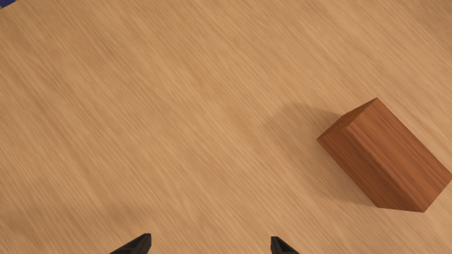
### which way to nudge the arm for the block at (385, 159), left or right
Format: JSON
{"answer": "right"}

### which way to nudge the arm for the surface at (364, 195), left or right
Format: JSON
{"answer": "right"}

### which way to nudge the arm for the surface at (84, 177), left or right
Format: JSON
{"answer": "left"}

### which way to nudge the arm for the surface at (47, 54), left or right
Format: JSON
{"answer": "left"}

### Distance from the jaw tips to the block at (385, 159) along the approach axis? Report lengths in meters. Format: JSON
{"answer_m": 0.048}

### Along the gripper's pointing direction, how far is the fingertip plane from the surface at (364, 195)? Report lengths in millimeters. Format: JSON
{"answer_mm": 92}

